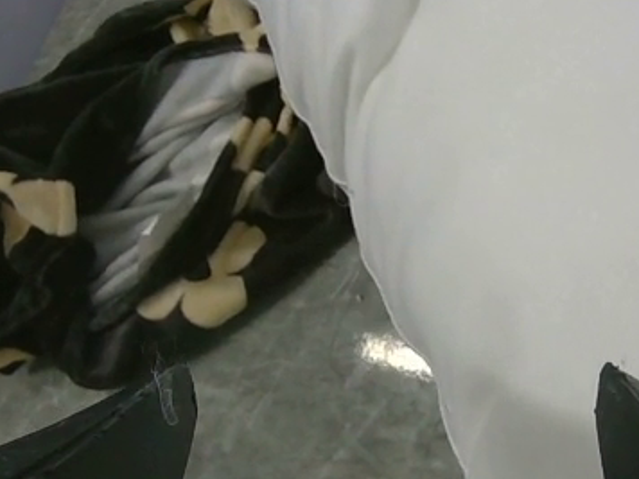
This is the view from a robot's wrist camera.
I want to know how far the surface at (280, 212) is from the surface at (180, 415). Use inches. 13.5in.
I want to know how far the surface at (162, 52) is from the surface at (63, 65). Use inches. 3.7in.
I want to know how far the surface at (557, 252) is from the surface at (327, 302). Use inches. 12.0in.
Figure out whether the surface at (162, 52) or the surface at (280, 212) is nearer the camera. The surface at (280, 212).
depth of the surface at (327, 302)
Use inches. 18.8in.
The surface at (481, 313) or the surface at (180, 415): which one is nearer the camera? The surface at (180, 415).
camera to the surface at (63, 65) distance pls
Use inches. 24.5in.
